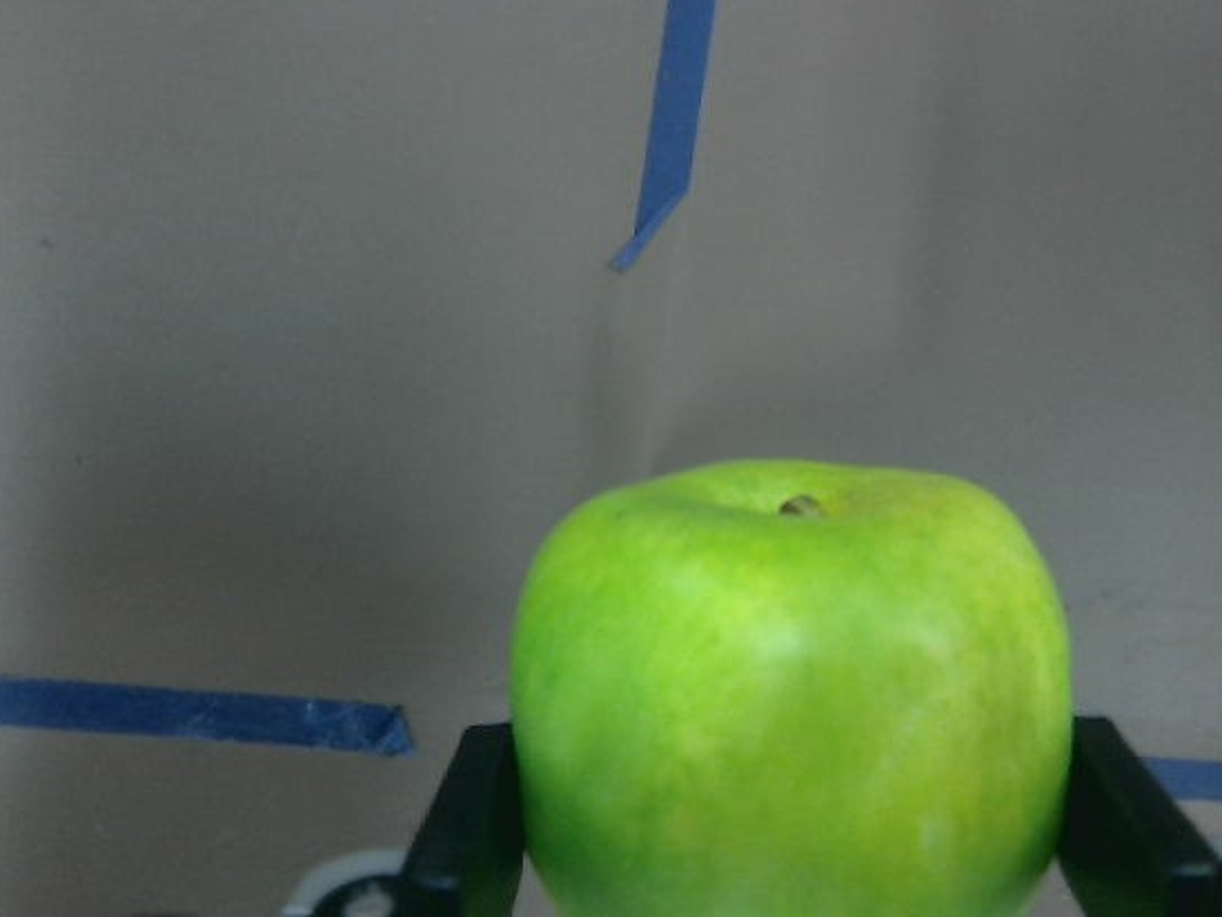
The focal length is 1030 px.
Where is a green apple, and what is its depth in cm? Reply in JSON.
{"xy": [791, 682], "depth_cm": 13.0}
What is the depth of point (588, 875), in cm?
13.7
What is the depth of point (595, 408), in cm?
21.5
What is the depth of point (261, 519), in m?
0.205
